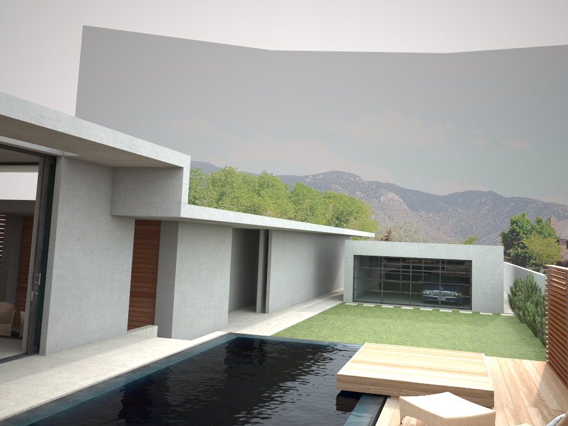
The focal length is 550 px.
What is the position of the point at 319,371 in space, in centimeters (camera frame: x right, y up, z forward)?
(55, -246, 872)

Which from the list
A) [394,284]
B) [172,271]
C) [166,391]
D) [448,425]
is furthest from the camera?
[394,284]

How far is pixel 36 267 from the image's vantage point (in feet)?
29.8

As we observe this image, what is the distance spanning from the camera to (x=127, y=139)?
331 inches

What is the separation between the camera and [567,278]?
27.2ft

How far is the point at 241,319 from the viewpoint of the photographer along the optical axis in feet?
58.9

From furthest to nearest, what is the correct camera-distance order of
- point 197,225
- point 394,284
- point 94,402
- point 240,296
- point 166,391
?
1. point 394,284
2. point 240,296
3. point 197,225
4. point 166,391
5. point 94,402

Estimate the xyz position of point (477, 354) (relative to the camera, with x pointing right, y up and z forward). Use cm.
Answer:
(322, -235, 921)

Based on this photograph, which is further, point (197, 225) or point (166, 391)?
point (197, 225)

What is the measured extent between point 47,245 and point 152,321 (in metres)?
4.73

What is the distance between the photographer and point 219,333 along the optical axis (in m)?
11.7

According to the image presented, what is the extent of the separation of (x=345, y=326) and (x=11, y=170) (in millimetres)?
10655

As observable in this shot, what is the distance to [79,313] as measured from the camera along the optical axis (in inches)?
388

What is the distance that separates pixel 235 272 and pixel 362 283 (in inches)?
276

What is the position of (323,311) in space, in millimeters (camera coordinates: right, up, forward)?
(1499, -3745, 21214)

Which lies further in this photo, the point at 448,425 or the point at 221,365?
the point at 221,365

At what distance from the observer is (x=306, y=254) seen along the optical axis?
24552 millimetres

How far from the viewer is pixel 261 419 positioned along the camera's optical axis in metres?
6.33

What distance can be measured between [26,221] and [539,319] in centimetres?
1422

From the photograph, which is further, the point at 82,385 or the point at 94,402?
the point at 82,385

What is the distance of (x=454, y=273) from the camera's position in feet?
77.9

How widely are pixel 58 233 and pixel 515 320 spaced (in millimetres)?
17382

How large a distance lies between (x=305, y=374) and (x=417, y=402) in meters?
2.57
